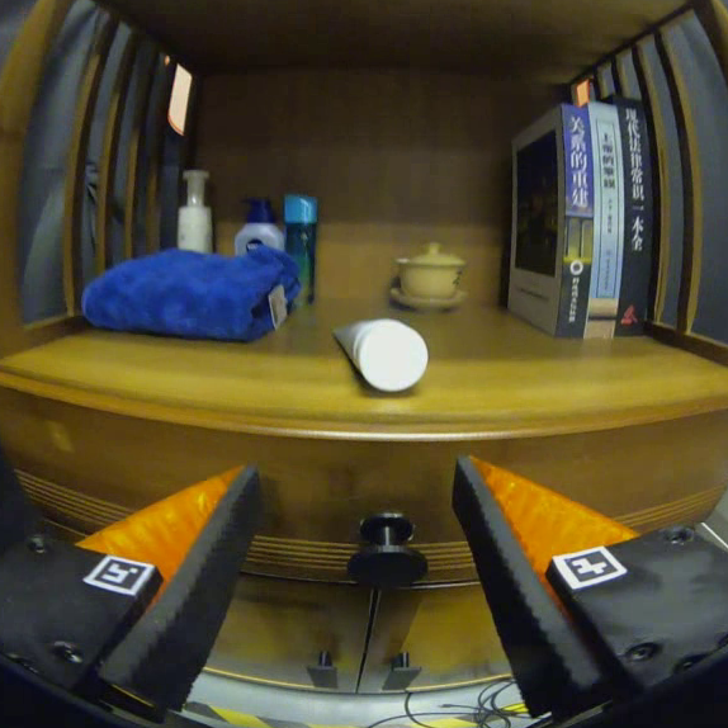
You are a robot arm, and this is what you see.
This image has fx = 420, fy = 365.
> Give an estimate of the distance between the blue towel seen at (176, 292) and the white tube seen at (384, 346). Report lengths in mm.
187 millimetres
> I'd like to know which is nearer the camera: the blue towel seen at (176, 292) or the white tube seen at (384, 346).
the white tube
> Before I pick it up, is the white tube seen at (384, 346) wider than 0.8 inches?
yes
